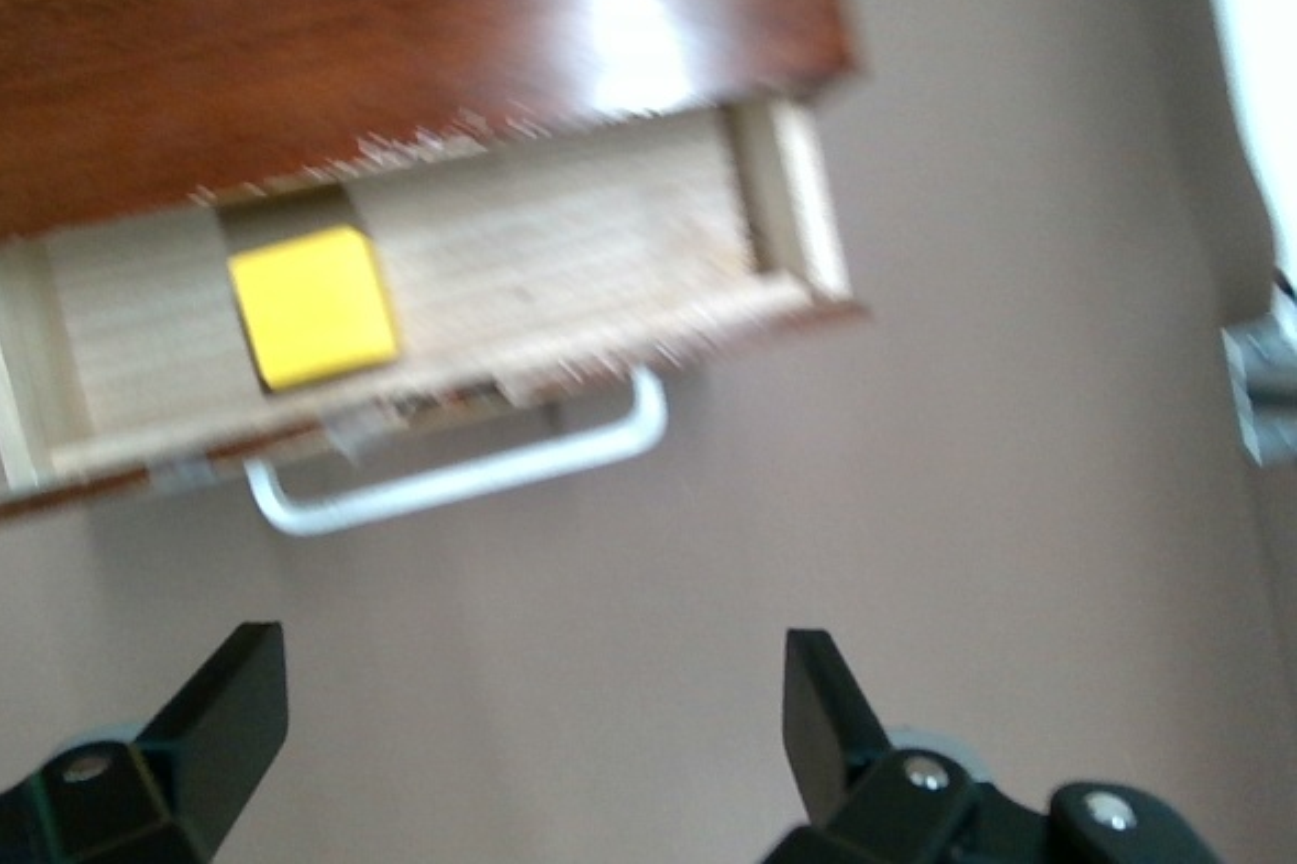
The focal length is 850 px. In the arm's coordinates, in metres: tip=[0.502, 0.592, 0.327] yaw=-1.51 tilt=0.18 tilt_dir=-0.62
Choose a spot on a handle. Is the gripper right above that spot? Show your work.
Handle: pixel (561, 456)
Going straight down, the gripper lands at: (508, 459)
Offset right in the image: about 0.018 m
Offset up in the image: about 0.018 m
Image right, in the arm's axes = (cos(yaw), sin(yaw)) = (cos(-1.51), sin(-1.51)) = (0.061, -0.998)
Image up, in the arm's axes = (-sin(yaw), cos(yaw)) = (0.998, 0.061)
Move = offset right * image right + offset up * image up = 0.018 * (0.061, -0.998) + 0.018 * (0.998, 0.061) = (0.019, -0.017) m
New position = tip + move = (0.502, 0.592) + (0.019, -0.017) = (0.521, 0.575) m
Length of the move = sqrt(0.019^2 + (-0.017)^2) = 0.025 m
Lined up (within 0.02 m)? 0.025 >= 0.02, so no
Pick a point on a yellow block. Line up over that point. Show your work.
Yellow block: pixel (313, 302)
Going straight down, the gripper lands at: (508, 459)
Offset right in the image: about -0.076 m
Offset up in the image: about 0.080 m
Image right, in the arm's axes = (cos(yaw), sin(yaw)) = (cos(-1.51), sin(-1.51)) = (0.061, -0.998)
Image up, in the arm's axes = (-sin(yaw), cos(yaw)) = (0.998, 0.061)
Move = offset right * image right + offset up * image up = -0.076 * (0.061, -0.998) + 0.080 * (0.998, 0.061) = (0.075, 0.081) m
New position = tip + move = (0.502, 0.592) + (0.075, 0.081) = (0.577, 0.673) m
Length of the move = sqrt(0.075^2 + 0.081^2) = 0.110 m
Lined up before moving (within 0.02 m)? 0.110 >= 0.02, so no
